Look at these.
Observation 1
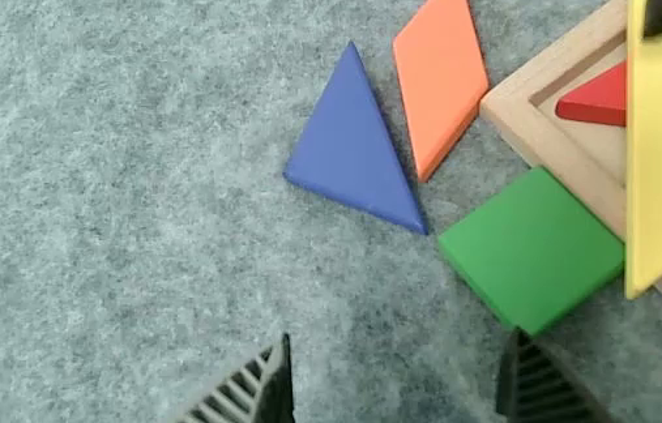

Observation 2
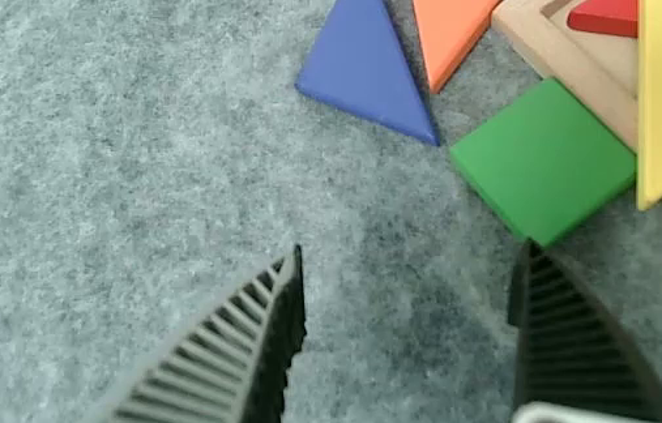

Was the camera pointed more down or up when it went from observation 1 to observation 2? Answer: down
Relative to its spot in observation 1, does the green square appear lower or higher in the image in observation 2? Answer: higher
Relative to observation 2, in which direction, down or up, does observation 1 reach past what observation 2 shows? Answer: up
